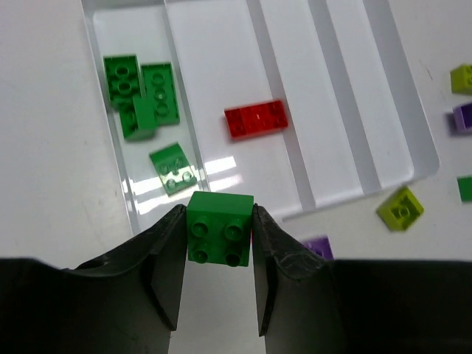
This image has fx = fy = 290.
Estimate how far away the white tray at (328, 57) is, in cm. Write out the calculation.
Actual size ≈ 34.9 cm
Edges: (107, 116), (414, 86)
Size in pixels = sqrt((414 - 107)^2 + (116 - 86)^2) = 308 px
Distance from the camera = focal length * actual size / size in pixels = 290 * 34.9 / 308 = 32.9 cm
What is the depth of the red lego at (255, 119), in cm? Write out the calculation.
Actual size ≈ 6.3 cm
Edges: (227, 125), (285, 114)
Size in pixels = sqrt((285 - 227)^2 + (125 - 114)^2) = 59 px
Distance from the camera = focal length * actual size / size in pixels = 290 * 6.3 / 59 = 31.0 cm
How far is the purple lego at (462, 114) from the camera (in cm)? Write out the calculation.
Actual size ≈ 3.3 cm
Edges: (462, 105), (462, 132)
Size in pixels = 132 - 105 = 27 px
Distance from the camera = focal length * actual size / size in pixels = 290 * 3.3 / 27 = 35.4 cm
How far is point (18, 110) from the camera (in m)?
0.282
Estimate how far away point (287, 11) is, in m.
0.351
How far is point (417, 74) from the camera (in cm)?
38.0
